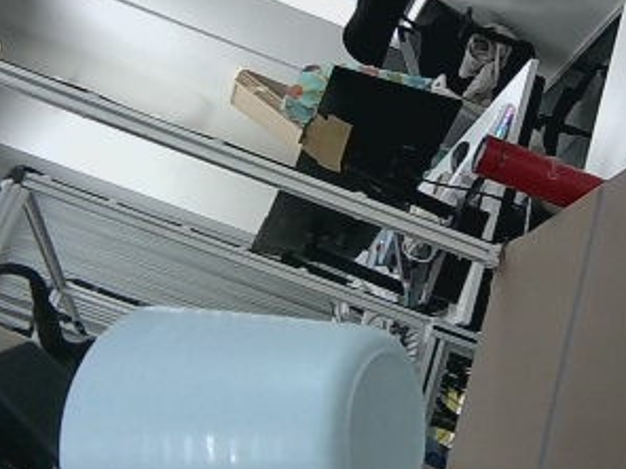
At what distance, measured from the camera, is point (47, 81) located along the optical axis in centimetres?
155.7

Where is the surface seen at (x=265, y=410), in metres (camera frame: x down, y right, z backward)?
(0.053, -0.014, -0.306)

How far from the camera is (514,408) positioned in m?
1.27

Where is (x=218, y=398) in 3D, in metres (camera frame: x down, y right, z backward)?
(0.051, -0.029, -0.318)

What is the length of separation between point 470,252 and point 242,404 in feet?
4.23

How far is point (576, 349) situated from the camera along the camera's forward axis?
112.7 cm

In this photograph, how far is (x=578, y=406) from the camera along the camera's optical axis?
41.92 inches

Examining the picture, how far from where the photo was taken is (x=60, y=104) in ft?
5.13

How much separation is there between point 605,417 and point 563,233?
38.6cm

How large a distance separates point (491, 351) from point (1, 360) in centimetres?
112.7

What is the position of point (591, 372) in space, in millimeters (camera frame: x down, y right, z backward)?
(152, 302, -1055)

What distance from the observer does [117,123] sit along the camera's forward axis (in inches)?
60.88

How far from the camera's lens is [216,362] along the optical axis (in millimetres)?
327

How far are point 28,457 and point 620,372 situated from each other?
0.72 meters

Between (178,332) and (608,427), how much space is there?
730mm

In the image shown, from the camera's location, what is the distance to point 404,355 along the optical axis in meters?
0.32

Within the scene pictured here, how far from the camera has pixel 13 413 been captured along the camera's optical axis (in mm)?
388
